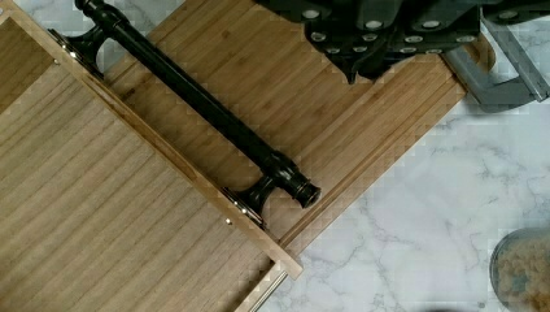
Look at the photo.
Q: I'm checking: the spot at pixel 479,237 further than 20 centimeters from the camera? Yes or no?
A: yes
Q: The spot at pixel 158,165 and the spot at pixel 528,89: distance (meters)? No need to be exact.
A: roughly 0.36 meters
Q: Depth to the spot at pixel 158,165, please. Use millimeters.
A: roughly 428 millimeters
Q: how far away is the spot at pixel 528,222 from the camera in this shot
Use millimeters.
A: roughly 414 millimeters
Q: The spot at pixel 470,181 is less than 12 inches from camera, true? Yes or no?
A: no
